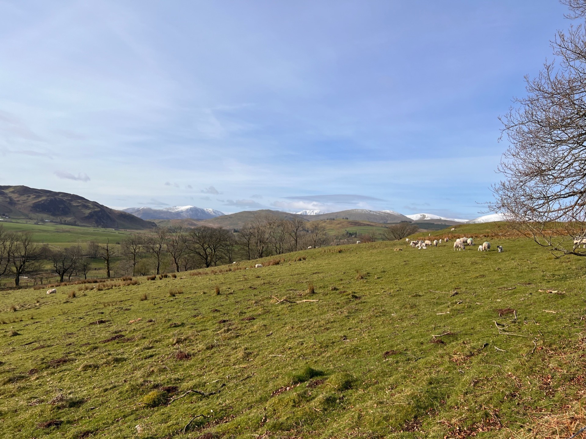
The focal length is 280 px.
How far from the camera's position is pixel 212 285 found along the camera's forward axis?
29750 mm

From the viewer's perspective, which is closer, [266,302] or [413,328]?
[413,328]

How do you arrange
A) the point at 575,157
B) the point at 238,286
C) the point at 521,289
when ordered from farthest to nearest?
the point at 238,286 → the point at 521,289 → the point at 575,157

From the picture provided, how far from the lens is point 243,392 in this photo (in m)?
8.70

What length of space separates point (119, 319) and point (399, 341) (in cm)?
1848

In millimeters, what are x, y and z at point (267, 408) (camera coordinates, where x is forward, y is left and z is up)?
(7590, 690, -5108)

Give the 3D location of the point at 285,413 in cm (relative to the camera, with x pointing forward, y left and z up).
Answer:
(718, 19, -498)

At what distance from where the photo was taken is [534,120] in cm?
948

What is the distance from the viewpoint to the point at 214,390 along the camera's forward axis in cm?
917

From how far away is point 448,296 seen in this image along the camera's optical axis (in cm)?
1686

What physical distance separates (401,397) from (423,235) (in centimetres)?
5863

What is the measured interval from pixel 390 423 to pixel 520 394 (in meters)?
3.03

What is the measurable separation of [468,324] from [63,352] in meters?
19.1

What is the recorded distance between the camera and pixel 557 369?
698 centimetres

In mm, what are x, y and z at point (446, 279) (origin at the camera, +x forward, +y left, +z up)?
(21375, -11698, -4563)

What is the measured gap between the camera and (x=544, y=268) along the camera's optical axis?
65.3ft

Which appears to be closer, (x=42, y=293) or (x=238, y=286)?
(x=238, y=286)

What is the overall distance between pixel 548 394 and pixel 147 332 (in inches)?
683

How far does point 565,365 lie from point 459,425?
3776 millimetres

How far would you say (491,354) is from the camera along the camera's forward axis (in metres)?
8.60

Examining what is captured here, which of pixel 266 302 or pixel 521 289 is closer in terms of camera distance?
pixel 521 289

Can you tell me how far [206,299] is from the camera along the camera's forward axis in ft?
76.4

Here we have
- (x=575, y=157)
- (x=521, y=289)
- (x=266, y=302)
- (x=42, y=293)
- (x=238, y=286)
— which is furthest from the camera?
(x=42, y=293)
